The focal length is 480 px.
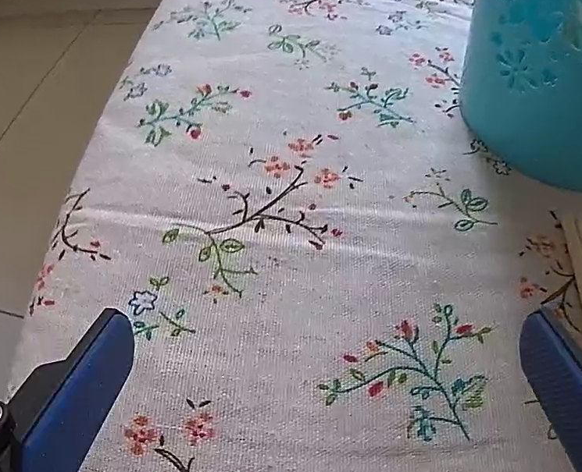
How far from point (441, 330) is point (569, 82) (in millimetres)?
101

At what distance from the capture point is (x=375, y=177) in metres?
0.19

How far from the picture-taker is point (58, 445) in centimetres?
7.6

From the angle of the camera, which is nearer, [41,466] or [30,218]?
[41,466]

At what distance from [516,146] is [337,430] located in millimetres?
137

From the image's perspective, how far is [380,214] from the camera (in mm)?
177

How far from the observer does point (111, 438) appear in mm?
124

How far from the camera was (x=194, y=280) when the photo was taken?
0.16 m

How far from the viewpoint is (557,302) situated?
0.503ft

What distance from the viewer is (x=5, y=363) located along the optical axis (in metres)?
0.56

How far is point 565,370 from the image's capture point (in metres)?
0.09

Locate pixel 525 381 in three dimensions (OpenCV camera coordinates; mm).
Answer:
(73, 49, 136)

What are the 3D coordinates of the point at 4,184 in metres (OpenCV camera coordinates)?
(-0.517, -0.077, 0.750)

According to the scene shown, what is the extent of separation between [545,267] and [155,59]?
207 millimetres

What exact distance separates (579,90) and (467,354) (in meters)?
0.10

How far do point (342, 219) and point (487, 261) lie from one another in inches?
2.19

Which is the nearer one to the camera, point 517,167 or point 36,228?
point 517,167

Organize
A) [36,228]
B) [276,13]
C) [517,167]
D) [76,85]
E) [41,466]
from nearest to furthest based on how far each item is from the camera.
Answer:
1. [41,466]
2. [517,167]
3. [276,13]
4. [36,228]
5. [76,85]

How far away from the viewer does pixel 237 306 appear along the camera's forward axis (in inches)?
6.02

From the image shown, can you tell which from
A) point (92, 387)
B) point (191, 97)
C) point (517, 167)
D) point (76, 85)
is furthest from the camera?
point (76, 85)

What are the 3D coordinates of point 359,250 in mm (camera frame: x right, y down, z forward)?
(24, 5, 167)

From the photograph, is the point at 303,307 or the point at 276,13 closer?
the point at 303,307

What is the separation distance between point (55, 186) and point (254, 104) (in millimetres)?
660
